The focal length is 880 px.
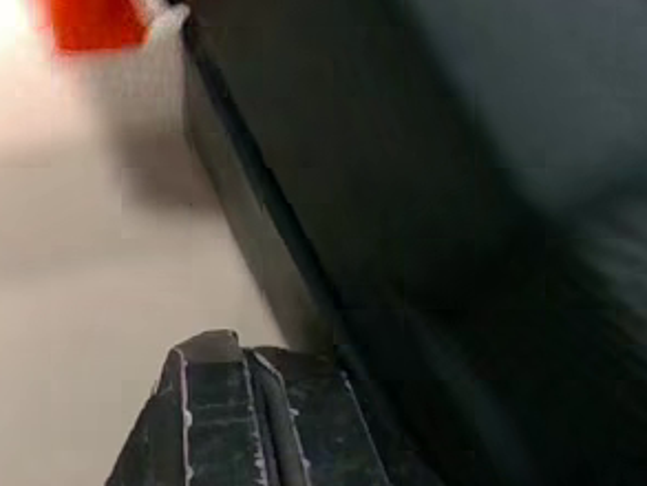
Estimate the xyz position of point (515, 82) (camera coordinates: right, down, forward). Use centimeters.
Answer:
(1.3, -1.1, 6.4)

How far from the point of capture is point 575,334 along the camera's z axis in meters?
0.064

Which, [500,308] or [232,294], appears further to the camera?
[232,294]

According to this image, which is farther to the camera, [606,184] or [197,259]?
[197,259]

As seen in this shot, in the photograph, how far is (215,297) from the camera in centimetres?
10.4

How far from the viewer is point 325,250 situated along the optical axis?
0.084 metres

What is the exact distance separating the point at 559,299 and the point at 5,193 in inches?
2.73

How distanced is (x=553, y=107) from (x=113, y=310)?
5.8 cm

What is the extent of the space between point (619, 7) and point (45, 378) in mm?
68

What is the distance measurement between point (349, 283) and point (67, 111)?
0.050m

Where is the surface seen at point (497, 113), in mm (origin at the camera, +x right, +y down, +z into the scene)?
(12, -9, 64)

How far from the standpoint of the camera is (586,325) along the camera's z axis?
6.3cm

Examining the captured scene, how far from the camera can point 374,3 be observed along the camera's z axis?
2.72 inches

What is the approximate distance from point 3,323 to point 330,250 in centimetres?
4.1

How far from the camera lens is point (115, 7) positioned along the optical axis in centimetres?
9.3

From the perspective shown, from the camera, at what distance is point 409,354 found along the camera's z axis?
73mm

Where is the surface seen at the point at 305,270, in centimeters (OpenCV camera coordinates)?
(-0.2, 0.3, 8.9)

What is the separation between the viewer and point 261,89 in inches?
3.56

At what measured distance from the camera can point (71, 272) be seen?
0.335ft

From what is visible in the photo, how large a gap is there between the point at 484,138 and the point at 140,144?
58 millimetres
